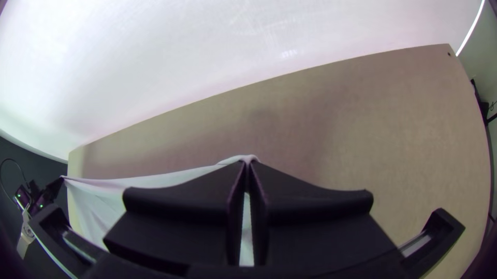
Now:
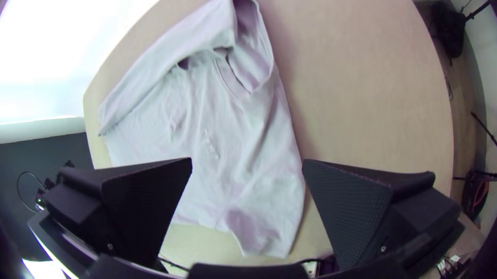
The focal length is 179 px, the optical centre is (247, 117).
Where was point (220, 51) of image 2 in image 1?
out of view
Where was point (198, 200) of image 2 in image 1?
out of view
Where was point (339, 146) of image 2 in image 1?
out of view
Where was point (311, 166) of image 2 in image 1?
on the gripper
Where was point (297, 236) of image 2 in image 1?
out of view
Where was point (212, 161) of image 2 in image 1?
out of view
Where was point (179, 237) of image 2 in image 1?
out of view
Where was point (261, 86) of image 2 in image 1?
out of view
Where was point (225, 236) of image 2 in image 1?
out of view
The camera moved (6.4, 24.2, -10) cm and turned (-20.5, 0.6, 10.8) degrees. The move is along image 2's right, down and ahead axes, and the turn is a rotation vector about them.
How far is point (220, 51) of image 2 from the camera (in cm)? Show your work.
Same point in image 1: out of view, so can't triangulate
Depth by eye ≈ 26.8 cm
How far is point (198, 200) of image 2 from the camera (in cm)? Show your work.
Same point in image 1: out of view, so can't triangulate
Depth by eye ≈ 32.3 cm
